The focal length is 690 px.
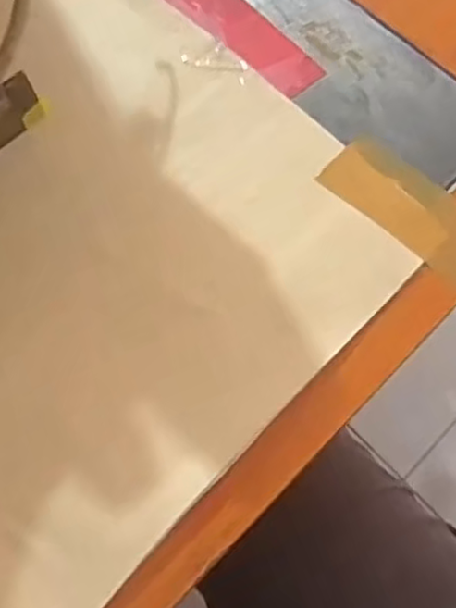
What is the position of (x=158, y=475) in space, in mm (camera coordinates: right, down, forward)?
(-35, 87, 372)

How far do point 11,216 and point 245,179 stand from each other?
0.143 metres

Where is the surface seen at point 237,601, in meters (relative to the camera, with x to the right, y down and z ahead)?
(0.008, 0.221, 0.549)

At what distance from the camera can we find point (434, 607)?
0.500 m

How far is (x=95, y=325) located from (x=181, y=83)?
0.171 meters

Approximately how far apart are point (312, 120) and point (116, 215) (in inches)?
5.52

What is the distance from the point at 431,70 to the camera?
449 millimetres

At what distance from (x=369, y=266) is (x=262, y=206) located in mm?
74

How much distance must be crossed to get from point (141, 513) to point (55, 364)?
0.303ft

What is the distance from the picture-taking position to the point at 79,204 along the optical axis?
0.419m

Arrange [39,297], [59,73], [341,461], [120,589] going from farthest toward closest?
[341,461]
[59,73]
[39,297]
[120,589]

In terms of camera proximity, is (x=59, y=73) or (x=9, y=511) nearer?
(x=9, y=511)

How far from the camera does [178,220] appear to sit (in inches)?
16.33

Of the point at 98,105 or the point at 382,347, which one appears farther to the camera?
the point at 98,105

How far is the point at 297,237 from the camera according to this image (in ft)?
1.349

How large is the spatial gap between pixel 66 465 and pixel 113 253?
11.9cm

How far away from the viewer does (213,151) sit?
0.430 meters

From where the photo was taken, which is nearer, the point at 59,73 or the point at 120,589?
the point at 120,589

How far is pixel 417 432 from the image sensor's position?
119.9cm

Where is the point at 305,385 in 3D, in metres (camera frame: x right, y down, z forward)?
(0.043, 0.044, 0.386)

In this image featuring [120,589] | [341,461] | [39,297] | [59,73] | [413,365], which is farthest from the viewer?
[413,365]

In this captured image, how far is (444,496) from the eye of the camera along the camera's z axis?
119.5 cm

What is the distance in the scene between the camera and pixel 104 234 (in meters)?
0.412
